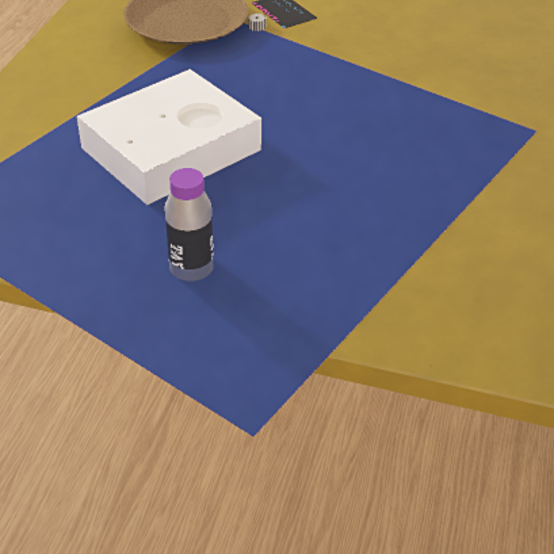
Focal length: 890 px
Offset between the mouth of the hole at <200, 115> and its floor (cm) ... 0.8 centimetres
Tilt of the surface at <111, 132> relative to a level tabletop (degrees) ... 0 degrees
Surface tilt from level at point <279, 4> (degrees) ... 0 degrees
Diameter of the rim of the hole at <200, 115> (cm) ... 5.0 centimetres
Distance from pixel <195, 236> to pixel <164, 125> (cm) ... 20.0 centimetres
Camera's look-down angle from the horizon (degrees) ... 44 degrees
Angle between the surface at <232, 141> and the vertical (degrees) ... 0 degrees
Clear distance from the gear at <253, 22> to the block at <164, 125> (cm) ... 18.4 centimetres
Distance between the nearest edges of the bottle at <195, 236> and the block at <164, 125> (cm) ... 8.4 centimetres
